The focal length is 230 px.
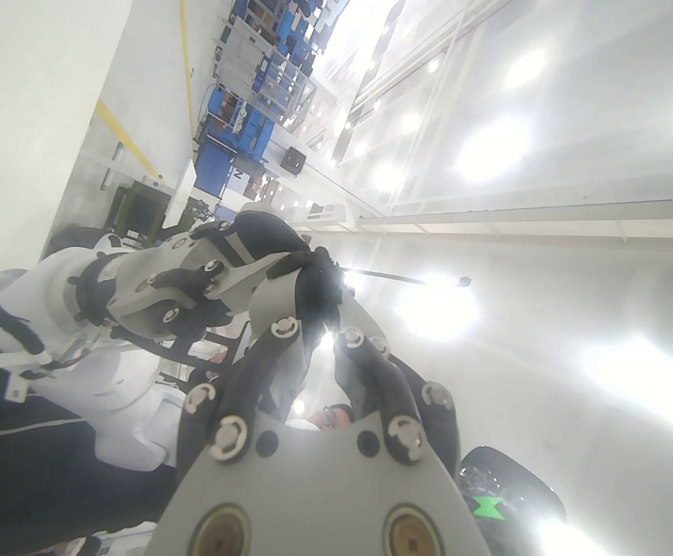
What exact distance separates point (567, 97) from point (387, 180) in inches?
113.34

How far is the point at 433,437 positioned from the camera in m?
0.066

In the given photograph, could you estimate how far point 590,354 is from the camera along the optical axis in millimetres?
2034

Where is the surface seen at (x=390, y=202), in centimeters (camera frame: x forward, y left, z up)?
(477.4, -136.0, 149.5)

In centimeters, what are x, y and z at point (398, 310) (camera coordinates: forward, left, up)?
(390.0, -124.4, -57.5)

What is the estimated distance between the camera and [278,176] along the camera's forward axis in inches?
233.01

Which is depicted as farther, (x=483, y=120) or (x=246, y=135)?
(x=246, y=135)

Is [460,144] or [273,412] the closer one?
[273,412]

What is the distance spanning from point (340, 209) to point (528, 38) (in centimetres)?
388.0

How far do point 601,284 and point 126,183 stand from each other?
4813mm

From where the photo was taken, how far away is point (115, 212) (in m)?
2.513

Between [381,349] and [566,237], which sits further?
[566,237]

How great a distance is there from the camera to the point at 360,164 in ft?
18.867

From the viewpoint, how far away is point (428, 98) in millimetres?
4483

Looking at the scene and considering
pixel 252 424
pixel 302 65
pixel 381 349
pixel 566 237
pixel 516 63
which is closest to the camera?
pixel 252 424

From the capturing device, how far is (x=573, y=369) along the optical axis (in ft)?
6.847

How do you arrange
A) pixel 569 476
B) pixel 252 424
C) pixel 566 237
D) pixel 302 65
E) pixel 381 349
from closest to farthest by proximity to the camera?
pixel 252 424 < pixel 381 349 < pixel 569 476 < pixel 566 237 < pixel 302 65

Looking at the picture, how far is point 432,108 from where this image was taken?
4.201m

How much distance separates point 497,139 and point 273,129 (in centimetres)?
427.6

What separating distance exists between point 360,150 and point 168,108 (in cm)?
418.5

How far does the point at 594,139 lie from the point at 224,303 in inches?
148.78

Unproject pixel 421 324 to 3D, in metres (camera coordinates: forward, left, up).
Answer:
(3.458, -1.451, -0.711)

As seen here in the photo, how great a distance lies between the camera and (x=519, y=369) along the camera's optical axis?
2395 millimetres
